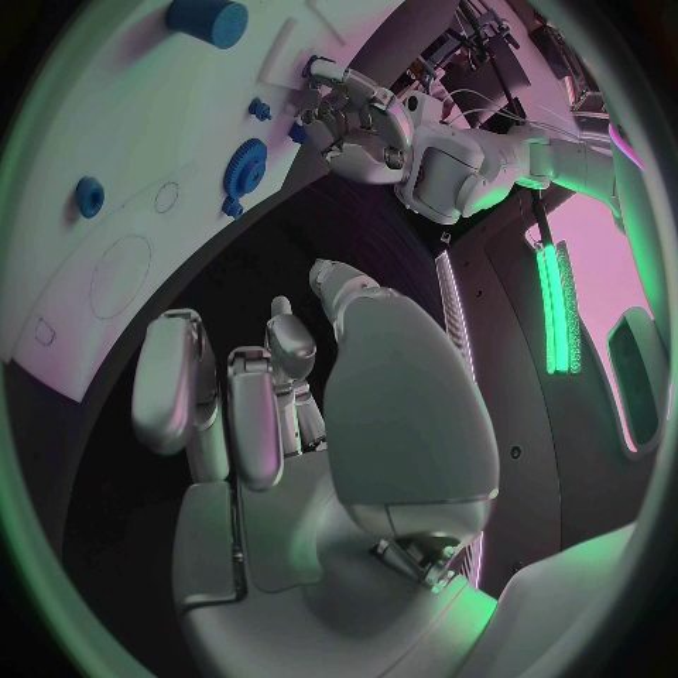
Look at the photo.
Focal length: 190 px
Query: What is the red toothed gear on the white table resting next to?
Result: The large toothed gear on the table is blue, not red, and it has a smaller blue part right beside it.
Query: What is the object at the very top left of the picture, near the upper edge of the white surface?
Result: It is a solid-looking blue cylinder.
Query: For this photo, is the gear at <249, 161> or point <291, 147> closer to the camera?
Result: The gear at <249, 161>
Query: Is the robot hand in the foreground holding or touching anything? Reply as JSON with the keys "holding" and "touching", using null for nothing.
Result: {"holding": null, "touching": null}
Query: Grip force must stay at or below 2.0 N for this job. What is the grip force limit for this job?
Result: 2.0 N
